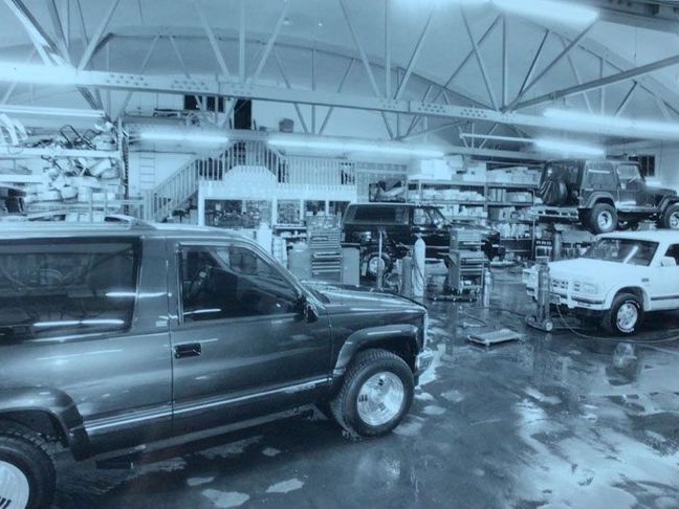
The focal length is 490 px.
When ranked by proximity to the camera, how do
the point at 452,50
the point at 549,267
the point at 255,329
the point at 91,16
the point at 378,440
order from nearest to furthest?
the point at 255,329 < the point at 378,440 < the point at 549,267 < the point at 91,16 < the point at 452,50

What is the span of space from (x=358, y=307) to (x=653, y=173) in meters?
19.2

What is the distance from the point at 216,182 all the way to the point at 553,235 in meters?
11.3

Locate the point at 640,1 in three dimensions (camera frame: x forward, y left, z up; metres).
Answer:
(6.20, -3.88, 3.26)

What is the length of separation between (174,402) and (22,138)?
8.06 meters

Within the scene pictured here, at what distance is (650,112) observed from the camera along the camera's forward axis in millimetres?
16096

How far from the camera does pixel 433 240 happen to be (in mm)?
14954

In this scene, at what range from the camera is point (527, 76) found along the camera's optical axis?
10244 millimetres

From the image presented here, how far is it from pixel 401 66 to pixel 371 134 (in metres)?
5.58

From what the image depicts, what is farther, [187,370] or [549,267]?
[549,267]

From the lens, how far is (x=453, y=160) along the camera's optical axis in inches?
761

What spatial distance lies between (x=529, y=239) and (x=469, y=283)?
9.42 metres

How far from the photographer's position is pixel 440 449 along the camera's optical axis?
407 centimetres

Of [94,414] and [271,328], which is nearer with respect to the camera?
[94,414]

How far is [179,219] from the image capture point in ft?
61.5

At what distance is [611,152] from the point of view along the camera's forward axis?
19.9 meters

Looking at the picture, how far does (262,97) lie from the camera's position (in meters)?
8.49

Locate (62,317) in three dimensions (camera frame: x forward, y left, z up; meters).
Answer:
(2.95, 1.65, -0.38)

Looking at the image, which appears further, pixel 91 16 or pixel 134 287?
pixel 91 16

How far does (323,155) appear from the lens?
20611 mm

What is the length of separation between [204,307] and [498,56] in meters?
13.5

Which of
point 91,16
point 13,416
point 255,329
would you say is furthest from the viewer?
point 91,16

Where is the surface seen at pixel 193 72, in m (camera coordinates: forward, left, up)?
(18.53, 5.52, 6.87)
